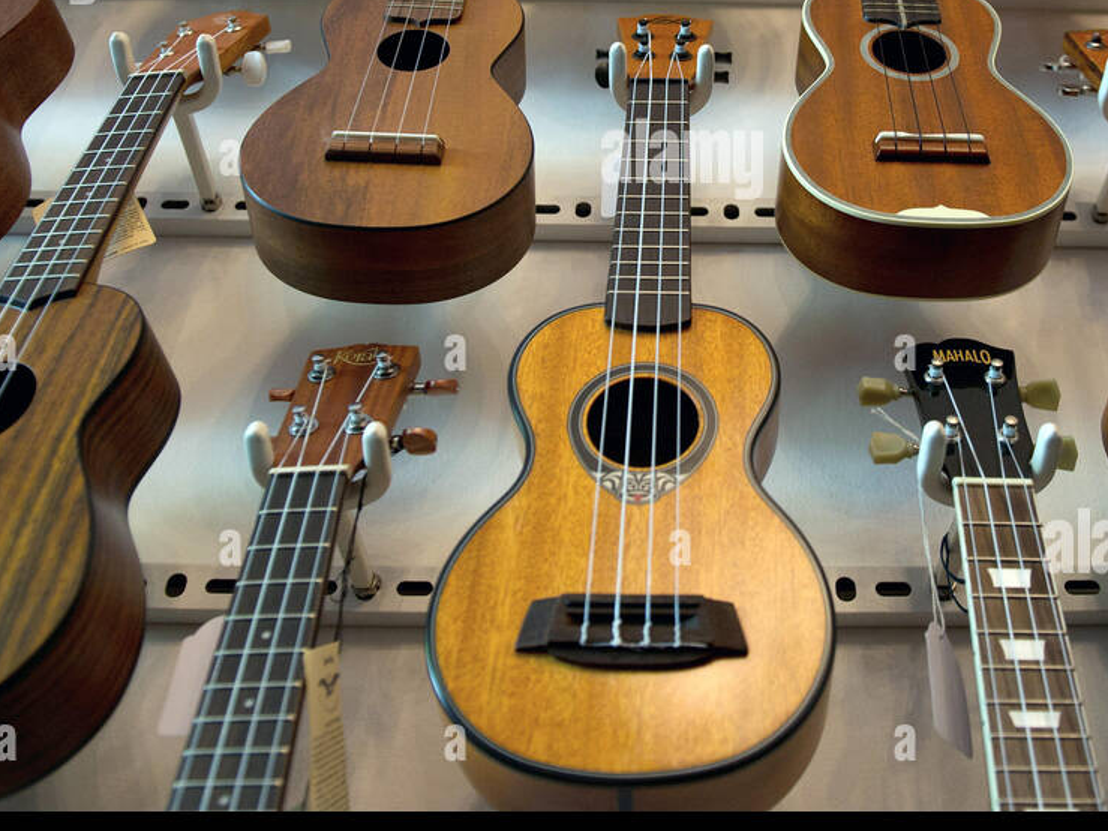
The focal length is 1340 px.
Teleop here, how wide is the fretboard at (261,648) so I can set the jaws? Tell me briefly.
3.9 centimetres, roughly.
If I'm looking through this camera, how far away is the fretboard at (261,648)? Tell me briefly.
About 62.2 centimetres.
